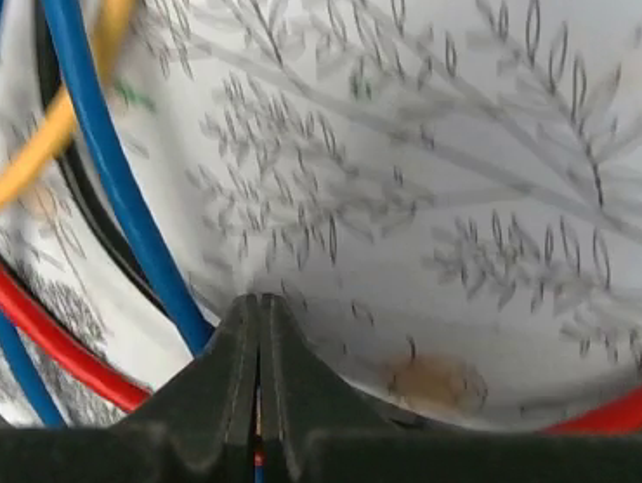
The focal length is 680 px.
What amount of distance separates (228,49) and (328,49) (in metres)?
0.020

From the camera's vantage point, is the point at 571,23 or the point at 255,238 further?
the point at 255,238

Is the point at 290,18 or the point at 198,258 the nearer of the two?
the point at 290,18

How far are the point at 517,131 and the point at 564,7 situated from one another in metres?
0.020

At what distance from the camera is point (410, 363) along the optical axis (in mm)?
144

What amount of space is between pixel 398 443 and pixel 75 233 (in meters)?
0.147

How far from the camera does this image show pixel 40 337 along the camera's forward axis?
0.557 ft

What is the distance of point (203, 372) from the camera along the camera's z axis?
0.098m

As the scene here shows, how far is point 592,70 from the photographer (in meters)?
0.103

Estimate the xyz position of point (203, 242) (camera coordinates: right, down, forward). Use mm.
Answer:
(-26, 0, 150)

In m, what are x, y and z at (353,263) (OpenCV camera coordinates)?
(0.006, 0.004, 0.137)

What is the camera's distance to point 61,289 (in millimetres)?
179

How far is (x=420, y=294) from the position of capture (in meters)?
0.135

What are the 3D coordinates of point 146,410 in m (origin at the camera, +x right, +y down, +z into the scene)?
(-0.022, 0.021, 0.084)

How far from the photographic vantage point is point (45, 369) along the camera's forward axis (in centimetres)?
20.0

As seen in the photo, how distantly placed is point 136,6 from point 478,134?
6.8cm

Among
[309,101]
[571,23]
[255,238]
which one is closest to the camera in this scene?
[571,23]

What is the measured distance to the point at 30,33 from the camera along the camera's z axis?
140 millimetres

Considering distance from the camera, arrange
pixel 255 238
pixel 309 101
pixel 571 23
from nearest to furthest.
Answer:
1. pixel 571 23
2. pixel 309 101
3. pixel 255 238

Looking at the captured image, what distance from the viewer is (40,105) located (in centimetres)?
14.8

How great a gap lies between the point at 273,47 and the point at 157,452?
0.096m

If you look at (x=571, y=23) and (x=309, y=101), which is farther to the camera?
(x=309, y=101)

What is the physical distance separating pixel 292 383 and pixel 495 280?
49 millimetres
